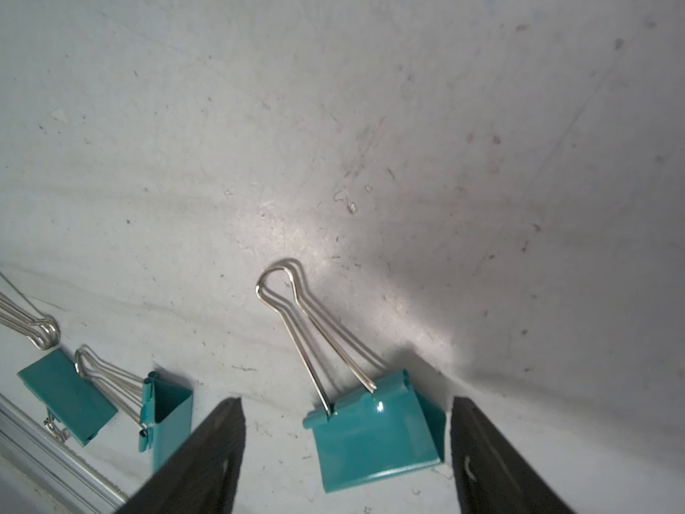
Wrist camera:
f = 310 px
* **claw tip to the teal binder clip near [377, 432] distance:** 0.019m
